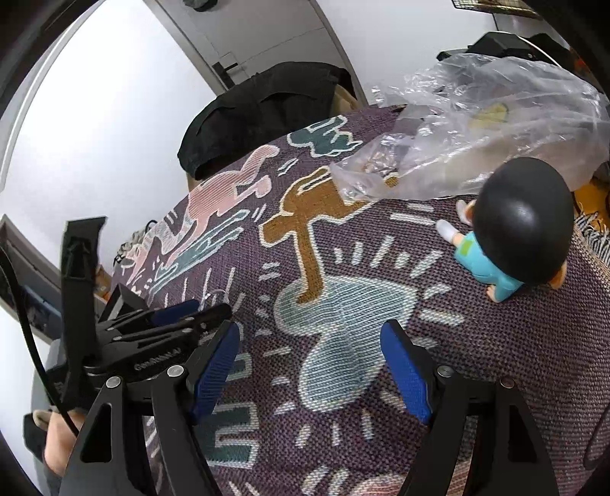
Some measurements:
Relative to the camera, the spot at (220, 111) sits at a depth of 50 centimeters.
Looking at the spot at (400, 154) and the spot at (180, 118), the one further back is the spot at (180, 118).
A string stretched from the spot at (407, 390) to the spot at (173, 129) would measure 179 centimeters.
Comparing how far the spot at (307, 390) and the spot at (252, 319) are from the camera, the nearer is the spot at (307, 390).
The camera is separated from the spot at (407, 390) by 8 centimeters.
